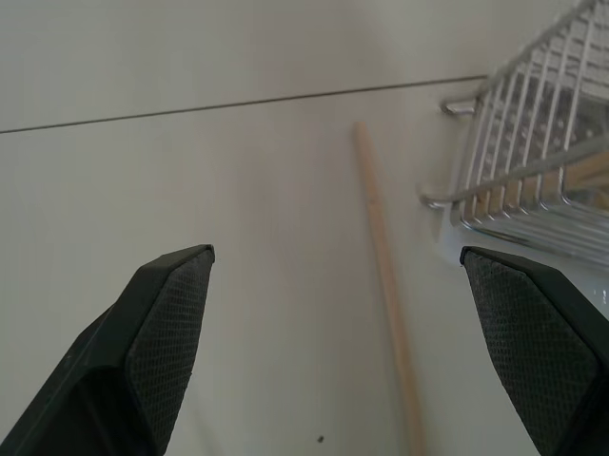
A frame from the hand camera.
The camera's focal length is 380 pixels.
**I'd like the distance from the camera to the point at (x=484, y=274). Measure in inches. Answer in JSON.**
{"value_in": 3.6}

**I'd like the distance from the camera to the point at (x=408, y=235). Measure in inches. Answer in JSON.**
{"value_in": 7.9}

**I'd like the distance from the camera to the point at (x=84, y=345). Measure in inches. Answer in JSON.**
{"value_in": 2.4}

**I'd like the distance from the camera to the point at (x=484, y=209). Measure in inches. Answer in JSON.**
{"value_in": 7.0}

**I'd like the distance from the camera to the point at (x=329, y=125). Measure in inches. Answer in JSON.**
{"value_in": 8.0}

